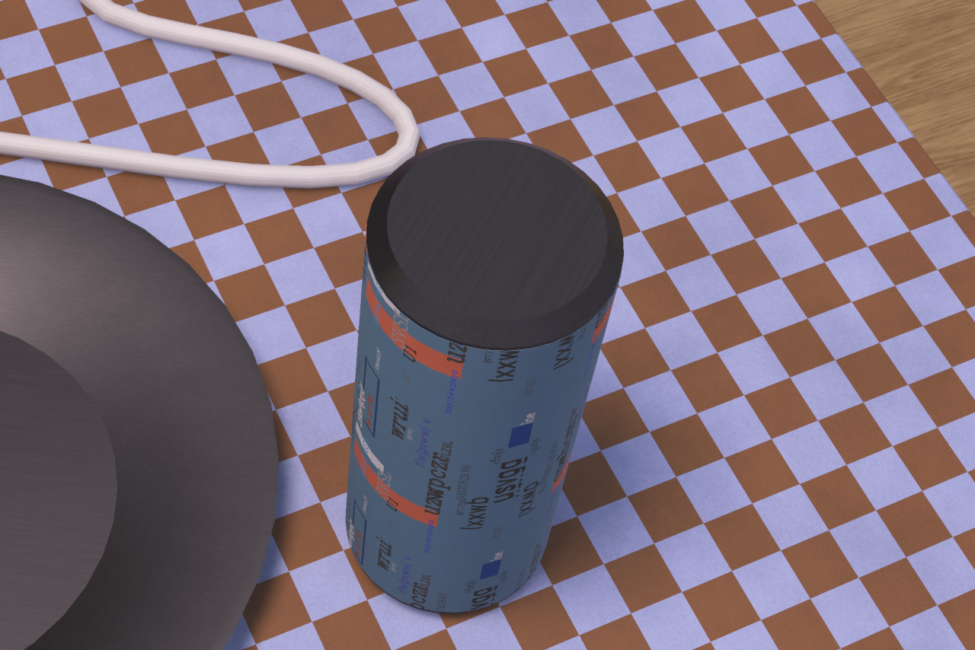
checking depth order, the spot at pixel (110, 611) or the can near (474, 365) nearer the camera?
[a] the spot at pixel (110, 611)
[b] the can near (474, 365)
Answer: b
Compared to the spot at pixel (392, 227), how much farther from the lens is the spot at pixel (275, 464)?
[a] 10 cm
[b] 21 cm
Answer: a
How far into the scene is the spot at pixel (371, 259), counting from the camera?
[a] 37 cm
[b] 17 cm
[c] 82 cm
[d] 179 cm
Answer: a
Checking: how far is the spot at pixel (573, 197) from my camera right now?
[a] 74 cm
[b] 38 cm
Answer: b
Of the spot at pixel (183, 454) and the spot at pixel (450, 325), which one is farther from the camera?
[a] the spot at pixel (183, 454)
[b] the spot at pixel (450, 325)
Answer: a
